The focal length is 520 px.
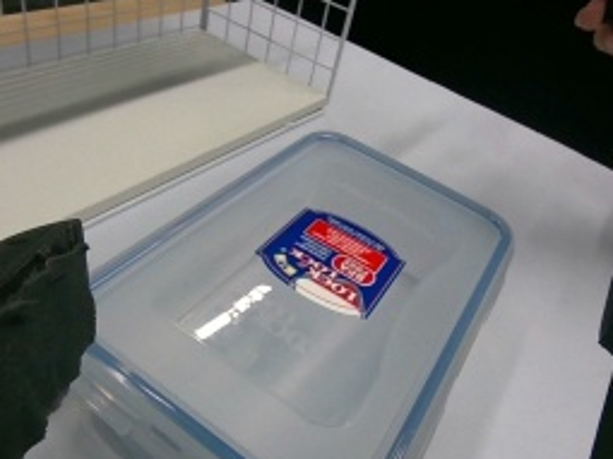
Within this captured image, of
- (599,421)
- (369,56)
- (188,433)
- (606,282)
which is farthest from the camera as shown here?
(369,56)

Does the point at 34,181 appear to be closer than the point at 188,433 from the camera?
No

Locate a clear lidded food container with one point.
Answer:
(306, 323)

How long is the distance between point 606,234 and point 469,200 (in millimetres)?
201

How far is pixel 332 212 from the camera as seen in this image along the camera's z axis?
0.244 meters

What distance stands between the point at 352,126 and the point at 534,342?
0.234 metres

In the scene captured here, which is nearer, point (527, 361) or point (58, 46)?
point (527, 361)

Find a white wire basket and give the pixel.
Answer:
(32, 44)

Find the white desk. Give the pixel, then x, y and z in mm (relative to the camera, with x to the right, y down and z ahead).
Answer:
[561,344], at (148, 67, 305)

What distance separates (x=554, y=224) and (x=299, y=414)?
309 millimetres

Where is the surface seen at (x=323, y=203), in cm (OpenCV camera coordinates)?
(0.8, -1.3, 24.8)

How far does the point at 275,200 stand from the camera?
24.0cm

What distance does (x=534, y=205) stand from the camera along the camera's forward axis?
1.372ft

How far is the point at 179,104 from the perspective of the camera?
1.275 feet

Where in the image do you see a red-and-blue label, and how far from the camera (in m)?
(335, 263), 0.218 m

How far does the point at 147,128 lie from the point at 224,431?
0.251 m

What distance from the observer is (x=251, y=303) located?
0.194 m

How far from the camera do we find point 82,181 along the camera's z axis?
0.301 meters

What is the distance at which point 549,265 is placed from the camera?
36.2cm

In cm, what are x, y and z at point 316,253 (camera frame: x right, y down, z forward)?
(0.4, 1.0, 21.9)

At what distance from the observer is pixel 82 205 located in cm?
28.7
